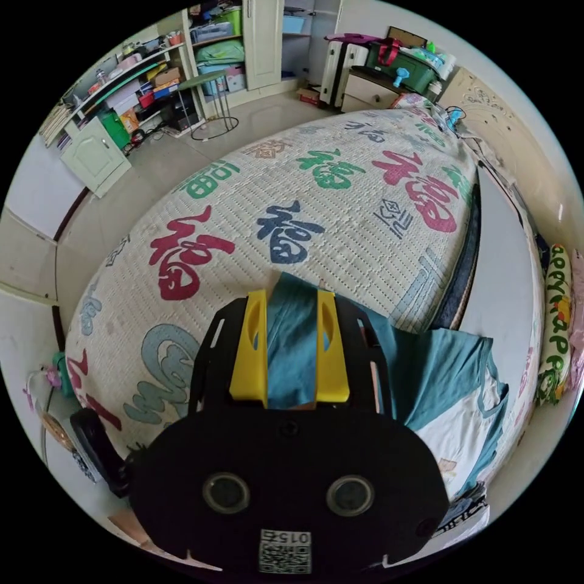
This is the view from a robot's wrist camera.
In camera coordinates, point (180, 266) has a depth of 238 millimetres.
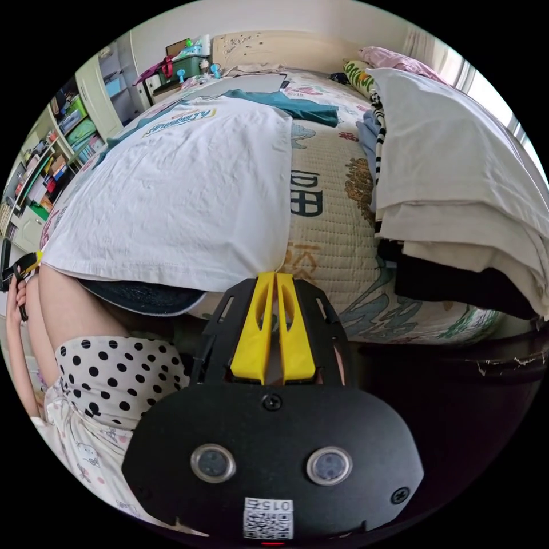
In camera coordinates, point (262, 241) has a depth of 215 millimetres.
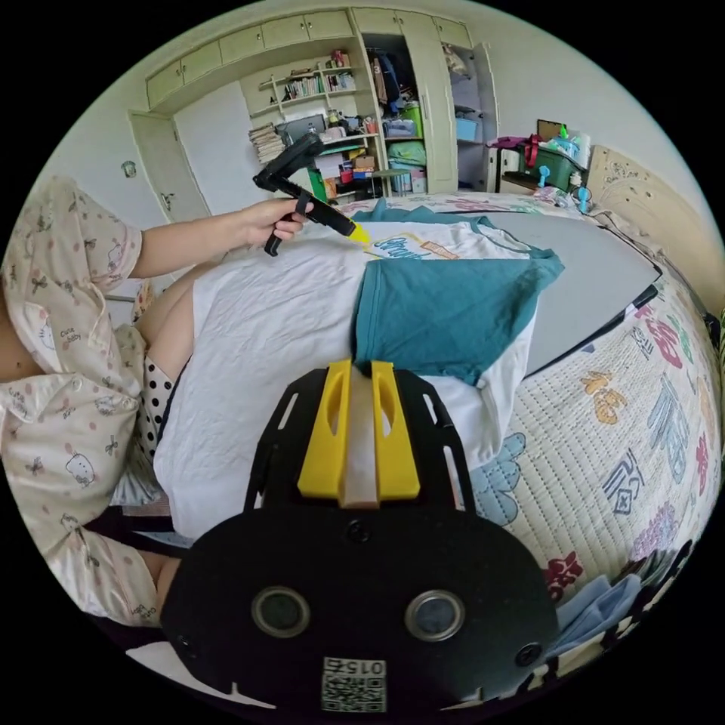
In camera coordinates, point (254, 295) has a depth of 427 millimetres.
